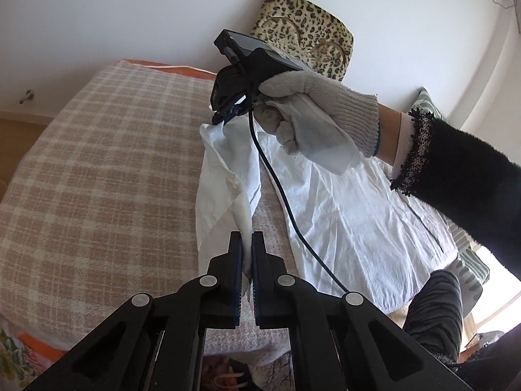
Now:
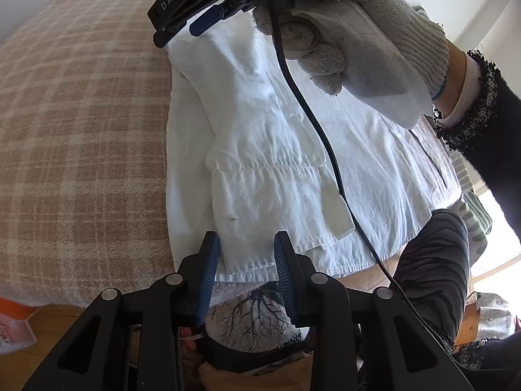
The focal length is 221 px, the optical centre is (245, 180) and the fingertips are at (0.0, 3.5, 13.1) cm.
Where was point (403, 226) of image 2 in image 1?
[410, 286]
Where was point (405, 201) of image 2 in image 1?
[411, 269]
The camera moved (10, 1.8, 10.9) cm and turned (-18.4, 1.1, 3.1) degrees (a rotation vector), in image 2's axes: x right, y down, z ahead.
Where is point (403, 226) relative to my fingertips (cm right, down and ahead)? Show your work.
Match in image 1: (410, 286)
Lens distortion: too large to triangulate
Estimated depth ≈ 20.4 cm
Right of the camera ≈ 18.3 cm
Down from the camera ≈ 5.3 cm
From the fingertips = (right, down, depth) − fingertips = (18.3, 5.3, 20.4) − (0.0, 3.5, 13.1) = (18.3, 1.8, 7.3) cm
Between the fingers? no
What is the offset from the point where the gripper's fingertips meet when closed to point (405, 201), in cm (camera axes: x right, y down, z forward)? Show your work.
Match in image 1: (411, 269)
Lens distortion: too large to triangulate
Estimated depth ≈ 22.1 cm
Right of the camera ≈ 19.9 cm
Down from the camera ≈ 2.7 cm
From the fingertips = (right, down, depth) − fingertips = (19.9, 2.7, 22.1) − (0.0, 3.5, 13.1) = (19.9, -0.8, 9.0) cm
Between the fingers? no
